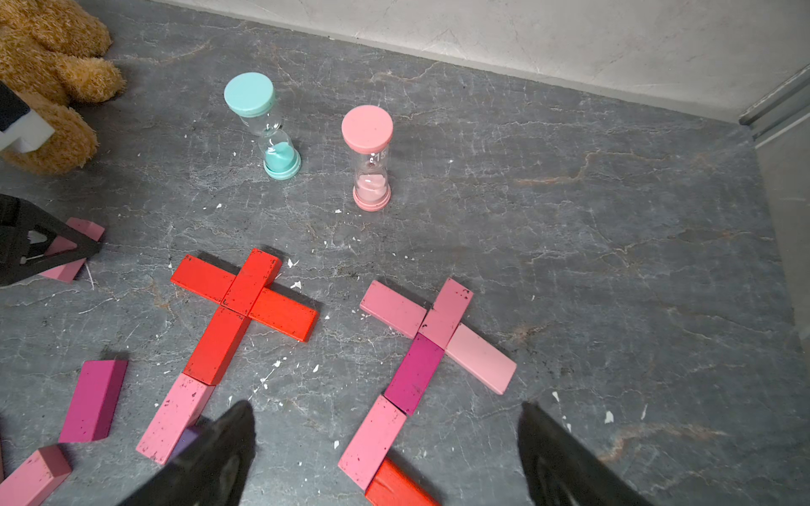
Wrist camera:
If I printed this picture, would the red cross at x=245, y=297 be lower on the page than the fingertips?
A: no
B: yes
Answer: A
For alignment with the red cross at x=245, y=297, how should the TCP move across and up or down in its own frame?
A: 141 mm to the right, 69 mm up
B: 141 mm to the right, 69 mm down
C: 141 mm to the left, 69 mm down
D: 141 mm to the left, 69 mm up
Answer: C
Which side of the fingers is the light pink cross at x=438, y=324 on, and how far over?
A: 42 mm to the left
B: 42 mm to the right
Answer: B
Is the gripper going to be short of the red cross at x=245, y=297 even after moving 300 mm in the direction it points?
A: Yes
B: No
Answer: B
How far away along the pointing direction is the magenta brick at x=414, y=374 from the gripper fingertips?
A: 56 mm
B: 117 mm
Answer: B
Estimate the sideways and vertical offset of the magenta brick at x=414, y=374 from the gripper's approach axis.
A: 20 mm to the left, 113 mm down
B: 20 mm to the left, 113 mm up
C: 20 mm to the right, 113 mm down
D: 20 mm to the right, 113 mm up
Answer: C
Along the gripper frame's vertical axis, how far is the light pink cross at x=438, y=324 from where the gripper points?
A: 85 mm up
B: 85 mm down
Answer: B
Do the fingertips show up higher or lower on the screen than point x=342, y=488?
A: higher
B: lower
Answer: A
